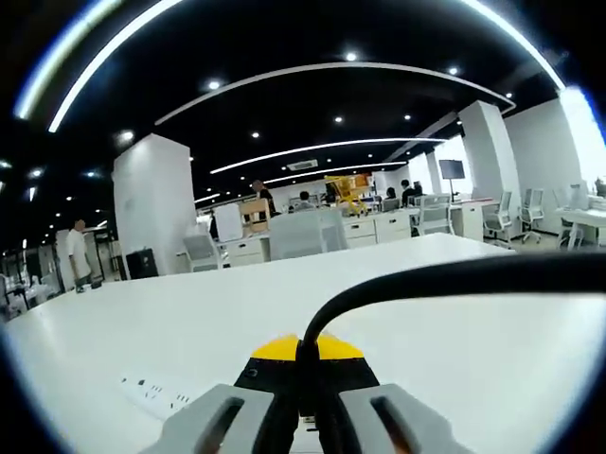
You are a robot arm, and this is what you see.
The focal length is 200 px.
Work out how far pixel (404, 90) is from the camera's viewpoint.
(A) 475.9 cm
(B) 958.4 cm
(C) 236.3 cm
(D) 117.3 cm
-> (C) 236.3 cm
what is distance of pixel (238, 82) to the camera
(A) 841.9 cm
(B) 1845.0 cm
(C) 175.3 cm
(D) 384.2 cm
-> (C) 175.3 cm
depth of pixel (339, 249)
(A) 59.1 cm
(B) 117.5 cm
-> (B) 117.5 cm
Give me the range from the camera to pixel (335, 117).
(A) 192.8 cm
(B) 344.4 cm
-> (B) 344.4 cm
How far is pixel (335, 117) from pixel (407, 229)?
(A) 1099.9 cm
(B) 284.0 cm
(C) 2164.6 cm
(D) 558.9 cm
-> (B) 284.0 cm
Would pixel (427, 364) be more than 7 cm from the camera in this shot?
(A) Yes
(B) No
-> (A) Yes
